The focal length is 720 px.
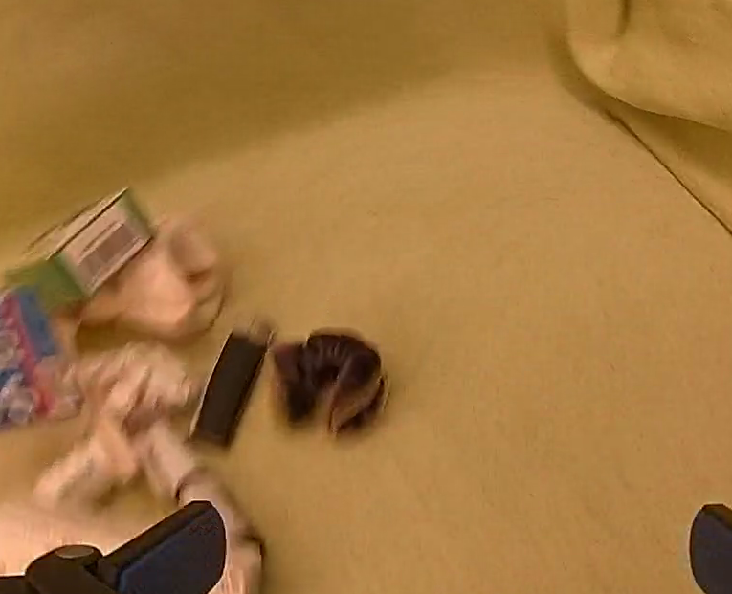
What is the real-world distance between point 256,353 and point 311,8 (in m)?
0.223

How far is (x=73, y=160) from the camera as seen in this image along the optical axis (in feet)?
1.369

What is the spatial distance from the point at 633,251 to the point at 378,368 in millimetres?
222

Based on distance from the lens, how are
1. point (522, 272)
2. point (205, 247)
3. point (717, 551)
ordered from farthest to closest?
1. point (522, 272)
2. point (205, 247)
3. point (717, 551)

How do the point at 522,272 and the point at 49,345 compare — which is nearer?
the point at 49,345

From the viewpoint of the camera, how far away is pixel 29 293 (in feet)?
1.115

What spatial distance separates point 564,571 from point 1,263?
15.19 inches

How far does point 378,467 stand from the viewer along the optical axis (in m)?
0.363

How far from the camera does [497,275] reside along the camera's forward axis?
0.456m

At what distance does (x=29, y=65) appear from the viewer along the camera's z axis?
14.20 inches

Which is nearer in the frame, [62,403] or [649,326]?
[62,403]

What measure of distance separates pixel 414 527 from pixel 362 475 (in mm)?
38

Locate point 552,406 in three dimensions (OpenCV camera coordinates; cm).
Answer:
(10.4, 6.1, 39.2)

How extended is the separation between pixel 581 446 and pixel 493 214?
18.6 cm

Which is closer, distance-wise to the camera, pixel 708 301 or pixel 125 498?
pixel 125 498

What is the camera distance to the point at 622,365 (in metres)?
0.413

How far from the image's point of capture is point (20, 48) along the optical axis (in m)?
0.350

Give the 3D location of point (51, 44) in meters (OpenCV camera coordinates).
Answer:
(-0.179, -0.141, 0.360)

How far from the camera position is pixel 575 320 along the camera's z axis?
0.435m

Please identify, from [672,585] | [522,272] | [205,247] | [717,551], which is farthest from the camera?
[522,272]

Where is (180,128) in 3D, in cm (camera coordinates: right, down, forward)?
(-12.1, -10.9, 44.8)

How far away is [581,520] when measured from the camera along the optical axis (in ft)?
1.131

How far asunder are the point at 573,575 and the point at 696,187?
1.056ft
